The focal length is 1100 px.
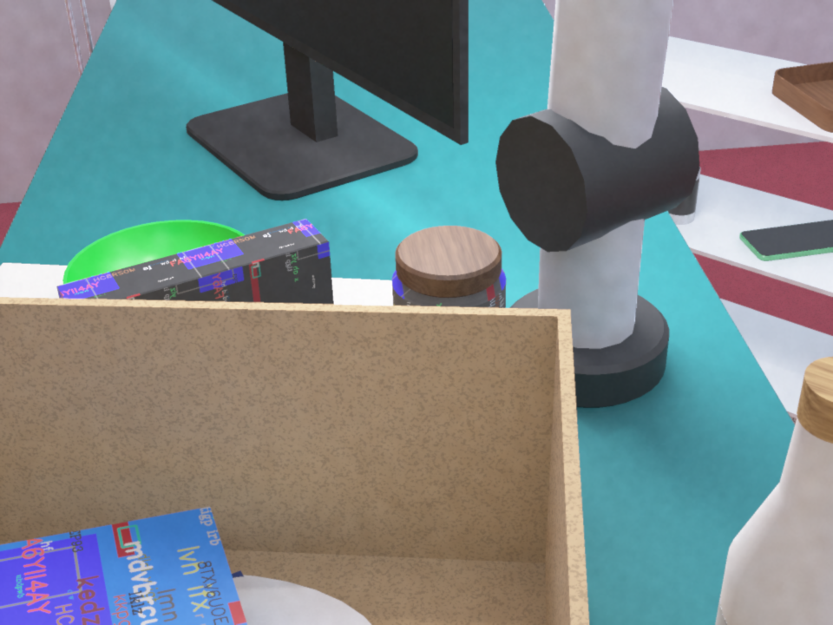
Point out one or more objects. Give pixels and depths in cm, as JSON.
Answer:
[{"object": "monitor", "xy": [364, 51], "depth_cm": 94.1}]

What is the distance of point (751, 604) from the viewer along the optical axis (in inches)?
16.67

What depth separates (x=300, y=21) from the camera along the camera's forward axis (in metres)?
1.026

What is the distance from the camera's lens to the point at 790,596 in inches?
16.24

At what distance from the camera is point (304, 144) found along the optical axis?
3.617 feet

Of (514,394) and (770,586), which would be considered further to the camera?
(514,394)

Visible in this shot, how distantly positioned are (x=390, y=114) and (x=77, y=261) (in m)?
0.431

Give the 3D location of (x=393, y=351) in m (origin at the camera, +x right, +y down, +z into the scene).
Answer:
(-0.012, 0.019, 0.555)

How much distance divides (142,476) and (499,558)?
0.675 ft

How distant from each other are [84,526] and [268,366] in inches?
6.63

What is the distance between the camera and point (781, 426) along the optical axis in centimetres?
72.8

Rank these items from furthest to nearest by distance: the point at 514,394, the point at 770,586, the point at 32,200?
the point at 32,200 → the point at 514,394 → the point at 770,586

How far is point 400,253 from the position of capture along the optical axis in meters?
0.646

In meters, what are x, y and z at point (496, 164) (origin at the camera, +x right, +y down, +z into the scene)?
(0.052, -0.096, 0.719)

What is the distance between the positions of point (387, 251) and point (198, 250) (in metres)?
0.217

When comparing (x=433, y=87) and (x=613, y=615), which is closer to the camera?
(x=613, y=615)

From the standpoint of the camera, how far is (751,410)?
2.439 feet

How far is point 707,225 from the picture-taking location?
157.7 centimetres
